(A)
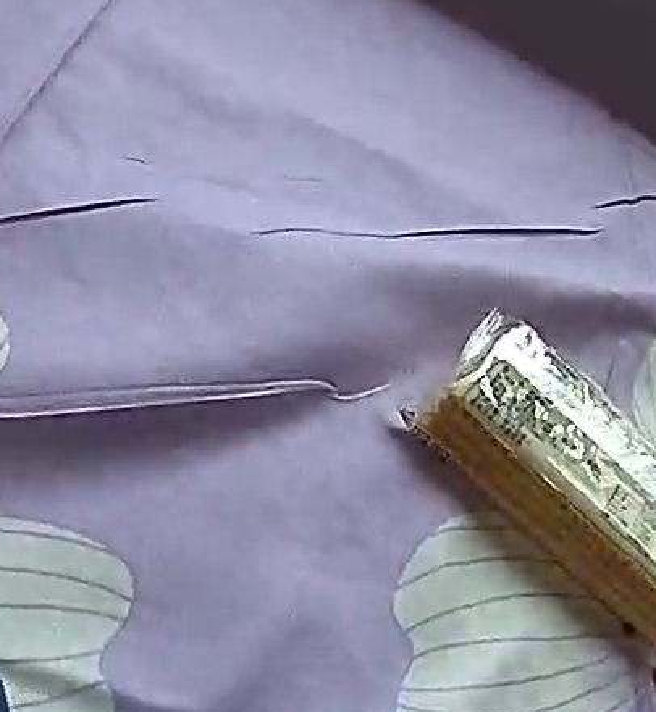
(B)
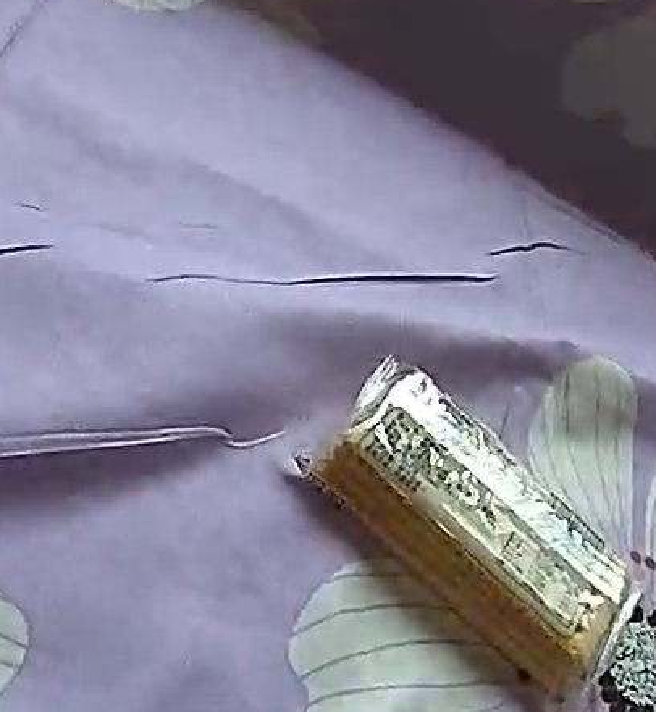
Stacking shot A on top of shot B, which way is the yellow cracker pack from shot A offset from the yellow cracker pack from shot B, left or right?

right

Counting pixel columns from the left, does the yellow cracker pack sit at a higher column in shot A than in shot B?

yes

